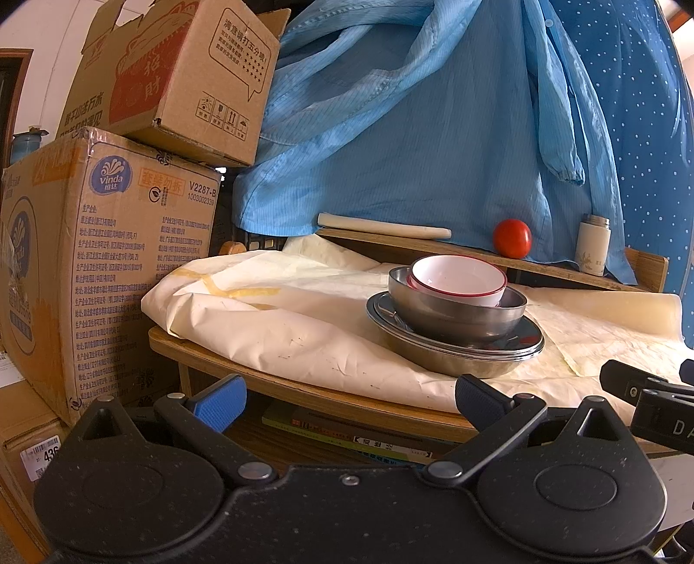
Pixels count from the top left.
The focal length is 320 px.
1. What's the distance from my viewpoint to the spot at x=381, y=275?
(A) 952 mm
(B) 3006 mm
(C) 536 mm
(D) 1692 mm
C
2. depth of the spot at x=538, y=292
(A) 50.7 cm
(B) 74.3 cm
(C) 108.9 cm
A
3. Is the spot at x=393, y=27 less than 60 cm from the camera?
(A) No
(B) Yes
B
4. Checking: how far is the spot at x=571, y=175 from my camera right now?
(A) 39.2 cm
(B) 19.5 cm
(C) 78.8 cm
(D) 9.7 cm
A
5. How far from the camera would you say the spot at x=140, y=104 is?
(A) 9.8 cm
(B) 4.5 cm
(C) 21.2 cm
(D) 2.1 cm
C
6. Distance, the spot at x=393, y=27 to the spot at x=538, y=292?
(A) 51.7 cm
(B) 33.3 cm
A
